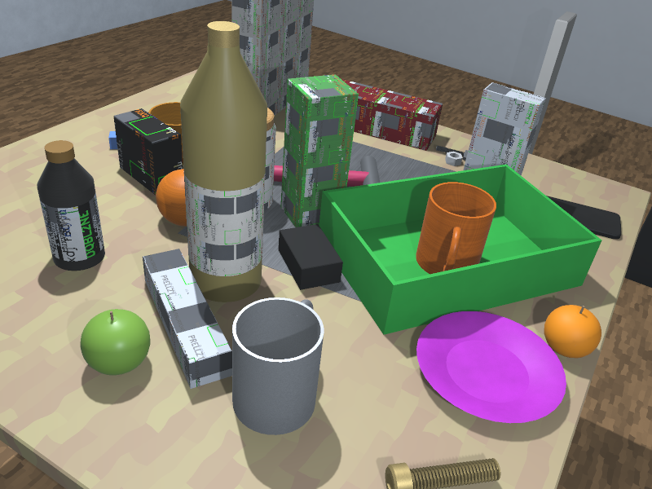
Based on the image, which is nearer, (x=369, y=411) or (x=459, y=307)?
(x=369, y=411)

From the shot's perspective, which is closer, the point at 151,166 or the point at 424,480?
the point at 424,480

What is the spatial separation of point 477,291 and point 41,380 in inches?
19.13

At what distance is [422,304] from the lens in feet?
2.304

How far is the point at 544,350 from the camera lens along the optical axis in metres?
0.688

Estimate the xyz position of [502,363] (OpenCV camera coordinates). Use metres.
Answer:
(0.197, 0.132, 0.682)

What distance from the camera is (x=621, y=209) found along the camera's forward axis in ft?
3.247

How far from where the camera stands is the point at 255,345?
0.615 metres

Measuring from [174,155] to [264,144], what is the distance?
28.8 cm

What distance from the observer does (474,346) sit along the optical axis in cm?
69.9

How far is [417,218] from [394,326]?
0.243 meters

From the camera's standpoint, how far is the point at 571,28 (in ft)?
6.934

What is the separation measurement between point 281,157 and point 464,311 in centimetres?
44.3

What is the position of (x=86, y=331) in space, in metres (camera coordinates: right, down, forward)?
(-0.234, 0.085, 0.599)

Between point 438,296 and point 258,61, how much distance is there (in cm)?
55.1

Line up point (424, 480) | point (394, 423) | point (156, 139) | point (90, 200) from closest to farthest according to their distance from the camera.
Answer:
point (424, 480) < point (394, 423) < point (90, 200) < point (156, 139)

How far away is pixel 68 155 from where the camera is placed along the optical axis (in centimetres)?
67.9

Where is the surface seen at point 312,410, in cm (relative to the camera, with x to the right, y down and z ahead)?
(-1.3, 16.4, 60.3)

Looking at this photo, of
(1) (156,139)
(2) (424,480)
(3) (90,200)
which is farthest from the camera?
(1) (156,139)

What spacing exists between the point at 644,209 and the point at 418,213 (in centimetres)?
39.7

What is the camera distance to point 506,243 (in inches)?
34.44

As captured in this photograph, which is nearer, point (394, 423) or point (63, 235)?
point (394, 423)

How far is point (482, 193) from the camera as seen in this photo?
0.793 m
